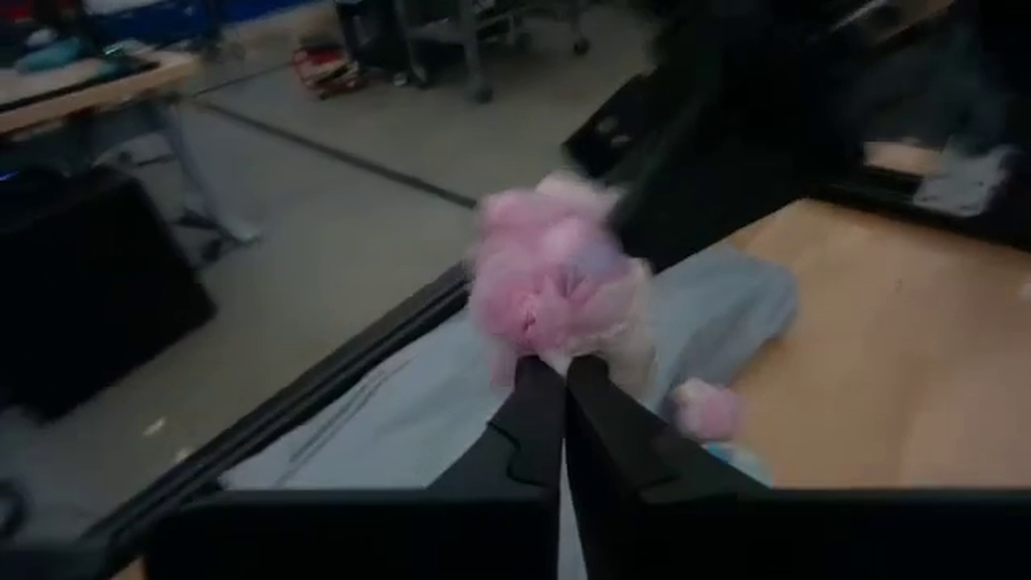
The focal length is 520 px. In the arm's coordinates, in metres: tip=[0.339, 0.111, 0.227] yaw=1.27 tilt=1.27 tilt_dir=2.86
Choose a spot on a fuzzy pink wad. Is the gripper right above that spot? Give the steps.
Fuzzy pink wad: at (554, 277)
Going straight down, the gripper lands: below the image
Error right in the image ≈ -0.002 m
Error up in the image ≈ 0.021 m
Image right, in the arm's axes = (cos(yaw), sin(yaw)) = (cos(1.27), sin(1.27)) = (0.296, 0.955)
Image up, in the arm's axes = (-sin(yaw), cos(yaw)) = (-0.955, 0.296)
Move = error right × image right + error up × image up = -0.002 × (0.296, 0.955) + 0.021 × (-0.955, 0.296) = (-0.021, 0.004) m
New position = tip + move = (0.339, 0.111) + (-0.021, 0.004) = (0.318, 0.115) m
Length of the move = √((-0.021)² + 0.004²) = 0.021 m
Lined up (within 0.02 m)? 0.021 ≥ 0.02, so no
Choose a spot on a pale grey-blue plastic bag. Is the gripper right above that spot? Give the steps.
Pale grey-blue plastic bag: at (403, 401)
Going straight down, the gripper lands: below the image
Error right in the image ≈ -0.108 m
Error up in the image ≈ 0.187 m
Image right, in the arm's axes = (cos(yaw), sin(yaw)) = (cos(1.27), sin(1.27)) = (0.296, 0.955)
Image up, in the arm's axes = (-sin(yaw), cos(yaw)) = (-0.955, 0.296)
Move = error right × image right + error up × image up = -0.108 × (0.296, 0.955) + 0.187 × (-0.955, 0.296) = (-0.211, -0.048) m
New position = tip + move = (0.339, 0.111) + (-0.211, -0.048) = (0.128, 0.063) m
Length of the move = √((-0.211)² + (-0.048)²) = 0.216 m
Lined up (within 0.02 m)? 0.216 ≥ 0.02, so no
